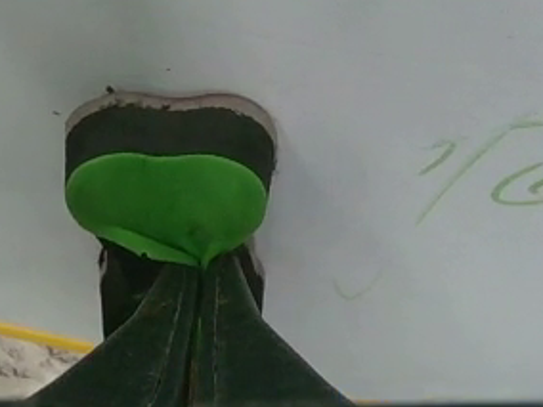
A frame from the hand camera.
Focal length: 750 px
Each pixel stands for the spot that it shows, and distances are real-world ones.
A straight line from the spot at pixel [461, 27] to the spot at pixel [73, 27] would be 2.5 in long.
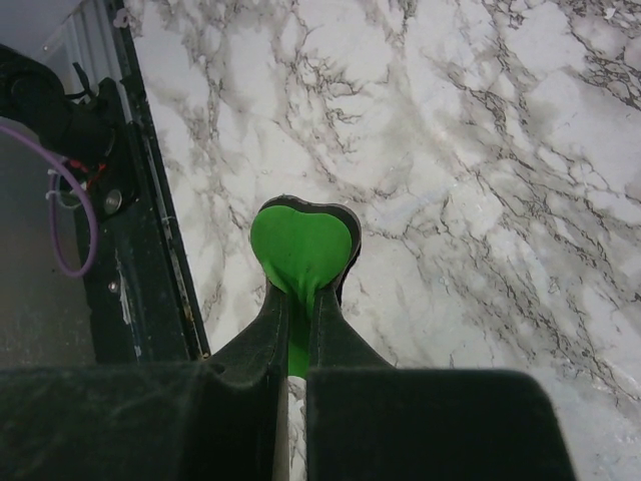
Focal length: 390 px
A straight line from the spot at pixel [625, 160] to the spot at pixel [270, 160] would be 10.8 in long.
